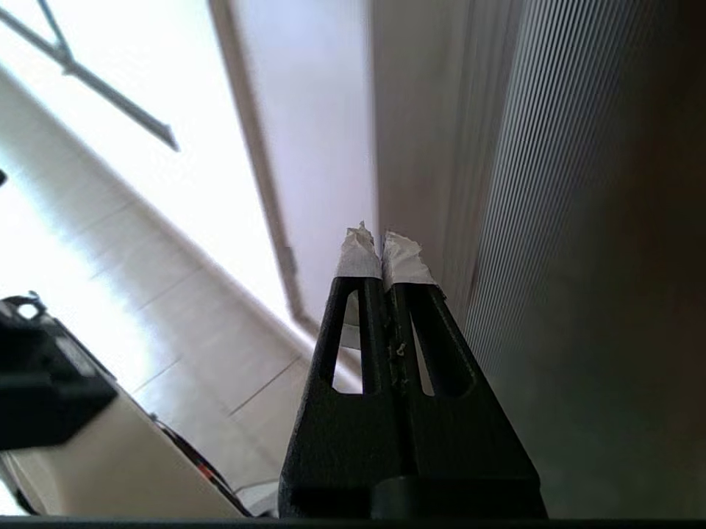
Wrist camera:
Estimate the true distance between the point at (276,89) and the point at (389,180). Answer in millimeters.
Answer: 292 millimeters.
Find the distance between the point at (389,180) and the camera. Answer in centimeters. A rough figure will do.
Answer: 73 centimeters.
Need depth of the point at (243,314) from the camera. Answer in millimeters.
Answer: 1738 millimeters.
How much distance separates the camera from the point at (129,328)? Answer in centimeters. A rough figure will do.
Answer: 177 centimeters.
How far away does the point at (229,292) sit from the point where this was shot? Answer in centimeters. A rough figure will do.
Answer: 180 centimeters.
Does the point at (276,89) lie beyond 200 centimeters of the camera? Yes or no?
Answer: No.
